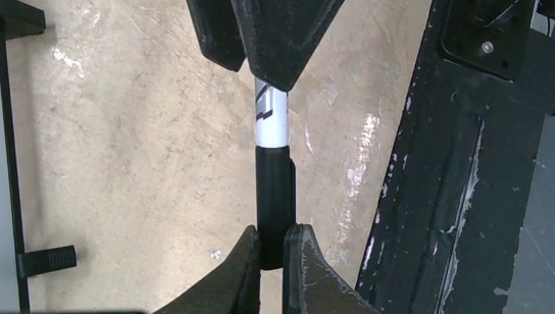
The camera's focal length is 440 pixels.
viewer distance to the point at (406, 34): 33.4 cm
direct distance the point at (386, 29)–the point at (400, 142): 8.9 cm
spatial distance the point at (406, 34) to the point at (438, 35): 2.5 cm
